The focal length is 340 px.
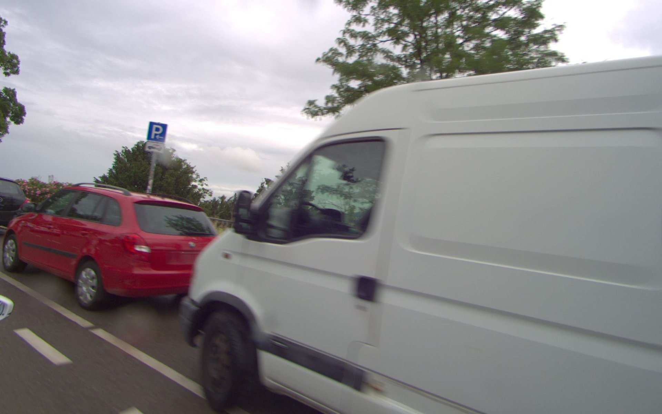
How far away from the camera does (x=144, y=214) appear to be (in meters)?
4.15

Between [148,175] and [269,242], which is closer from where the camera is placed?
[269,242]

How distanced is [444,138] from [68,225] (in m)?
5.01

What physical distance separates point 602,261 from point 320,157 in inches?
64.6

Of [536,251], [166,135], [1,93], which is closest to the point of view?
[536,251]

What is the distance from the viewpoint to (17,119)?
2334cm

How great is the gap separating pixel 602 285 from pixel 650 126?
70 cm

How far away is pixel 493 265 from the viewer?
65.3 inches

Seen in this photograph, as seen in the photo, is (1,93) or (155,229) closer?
(155,229)

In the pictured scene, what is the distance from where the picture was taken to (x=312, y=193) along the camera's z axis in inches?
95.2

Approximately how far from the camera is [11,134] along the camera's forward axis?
21.0 m

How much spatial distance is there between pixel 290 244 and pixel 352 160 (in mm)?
699

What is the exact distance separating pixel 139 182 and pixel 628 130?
78.0 feet

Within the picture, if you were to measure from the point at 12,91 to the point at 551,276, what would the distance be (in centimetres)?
3267

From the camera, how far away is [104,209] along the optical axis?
14.7ft

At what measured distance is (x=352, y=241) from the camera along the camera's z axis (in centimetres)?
207

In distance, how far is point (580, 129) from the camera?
1.61 meters

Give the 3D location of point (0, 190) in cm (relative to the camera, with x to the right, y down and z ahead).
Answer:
(-865, -66, 888)

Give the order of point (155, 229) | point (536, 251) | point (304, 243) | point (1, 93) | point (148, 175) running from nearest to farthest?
point (536, 251) → point (304, 243) → point (155, 229) → point (148, 175) → point (1, 93)

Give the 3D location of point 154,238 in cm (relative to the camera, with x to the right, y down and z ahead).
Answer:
(-216, 26, 413)

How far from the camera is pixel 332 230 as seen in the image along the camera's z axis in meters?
2.26

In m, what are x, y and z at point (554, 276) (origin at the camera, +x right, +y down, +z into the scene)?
(0.98, 0.26, 1.50)

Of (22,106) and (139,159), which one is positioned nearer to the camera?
(139,159)
